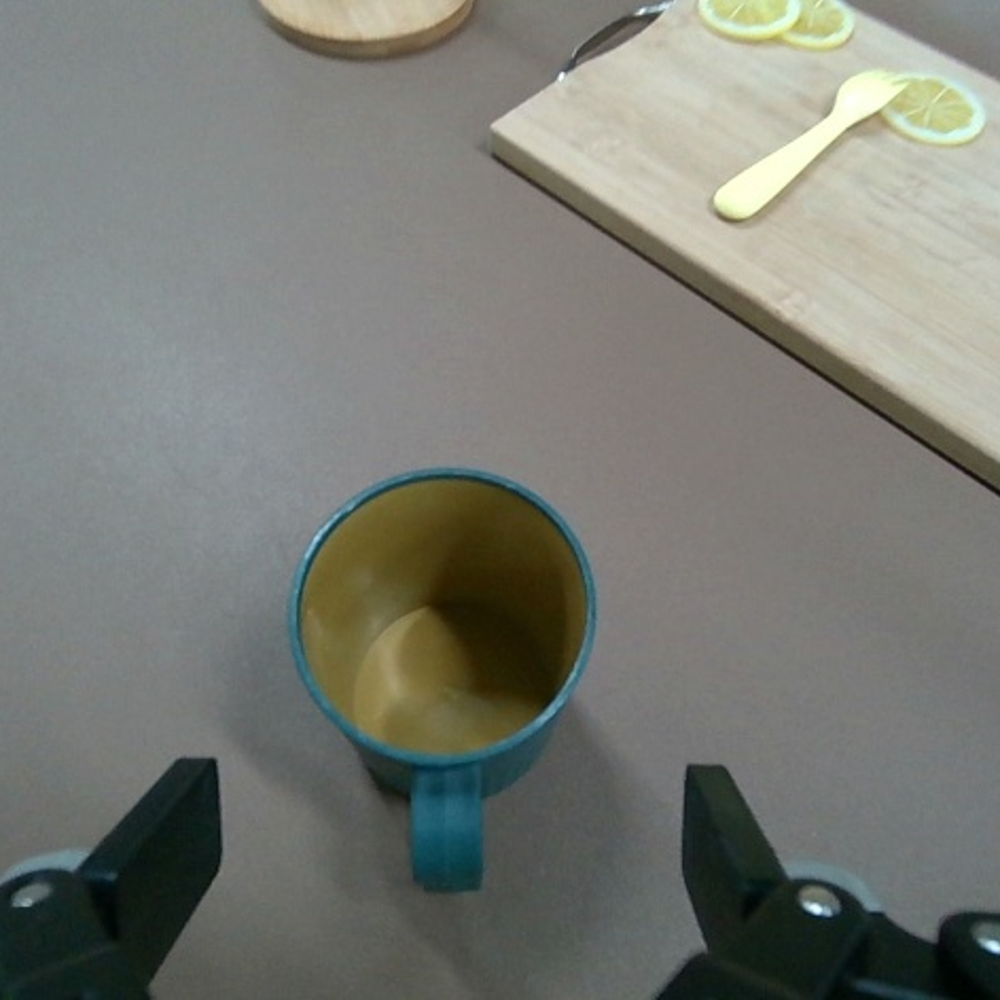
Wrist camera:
Check the length of the handle at (448, 799).
Answer: 3.2 cm
open gripper how much for the handle at (448, 799)?
Answer: 1.8 cm
dist the cup at (443, 598) to the handle at (448, 799)?
Answer: 11.6 cm
